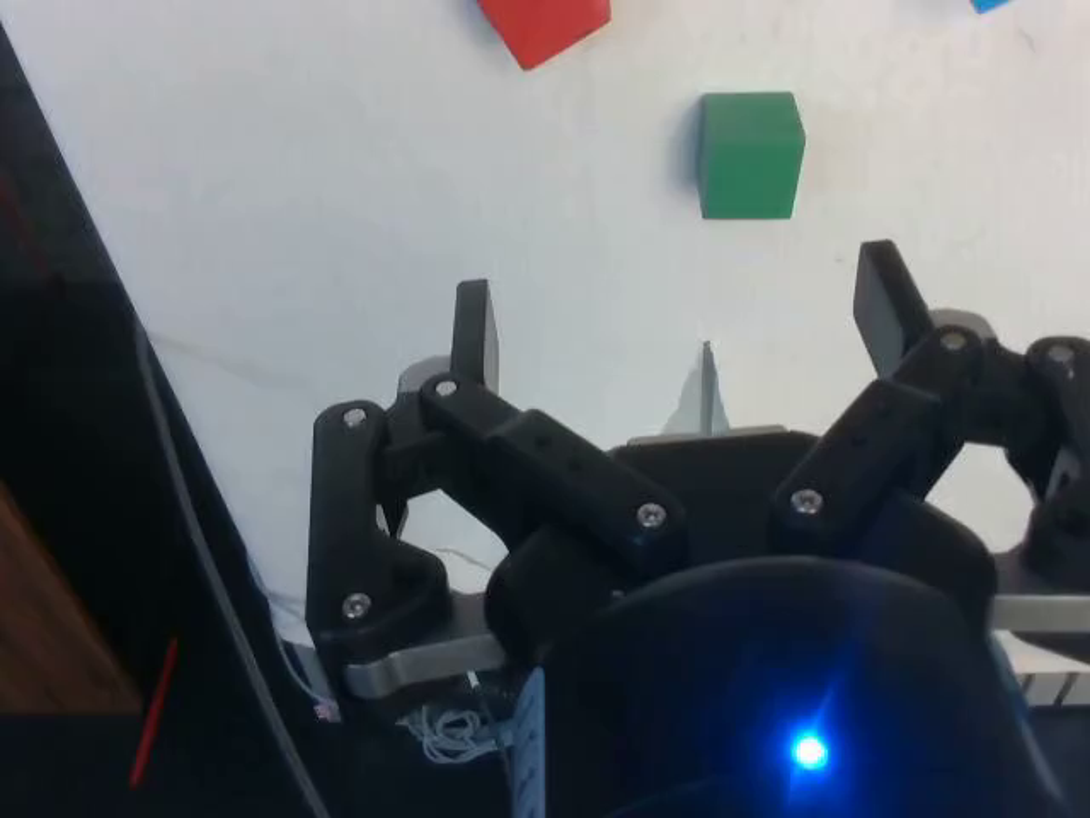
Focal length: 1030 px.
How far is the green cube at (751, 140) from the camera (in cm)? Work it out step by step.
Real size ≈ 6.7 cm
Edges: (751, 94), (751, 218)
Size in pixels = 218 − 94 = 124 px
Depth = focal length × real size ÷ size in pixels = 1030 × 6.7 ÷ 124 = 55.7 cm
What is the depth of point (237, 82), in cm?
57.3
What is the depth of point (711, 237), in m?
0.639
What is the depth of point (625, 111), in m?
0.579
